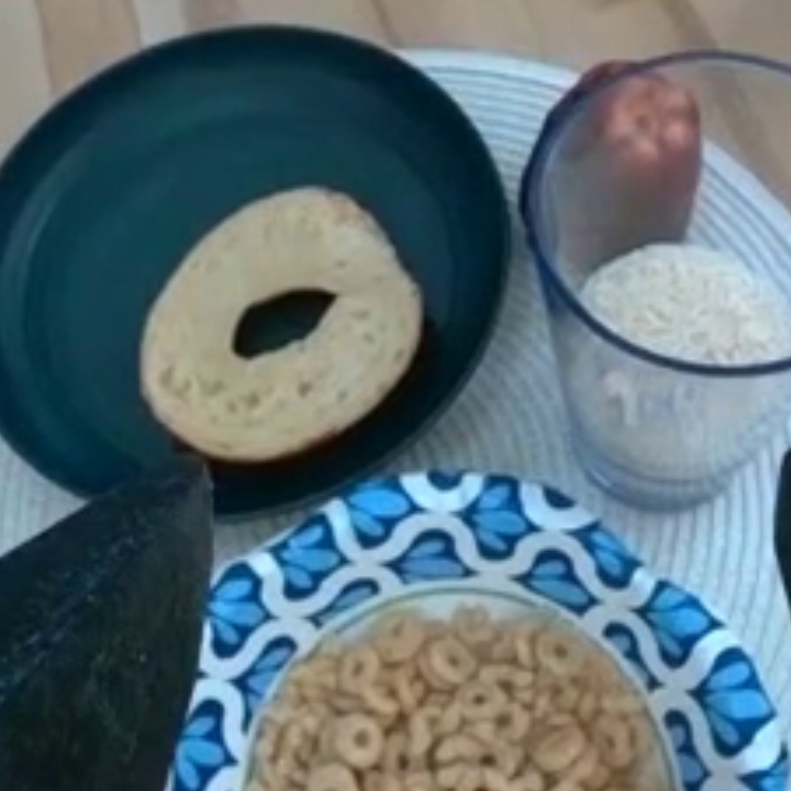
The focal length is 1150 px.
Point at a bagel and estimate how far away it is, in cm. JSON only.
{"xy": [246, 407], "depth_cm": 37.9}
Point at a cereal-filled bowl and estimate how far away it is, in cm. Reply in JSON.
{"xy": [477, 768], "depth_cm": 33.2}
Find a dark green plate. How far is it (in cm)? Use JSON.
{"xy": [246, 113], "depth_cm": 44.4}
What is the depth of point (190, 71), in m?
0.441
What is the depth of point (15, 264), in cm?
41.6
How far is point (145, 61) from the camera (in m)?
0.438
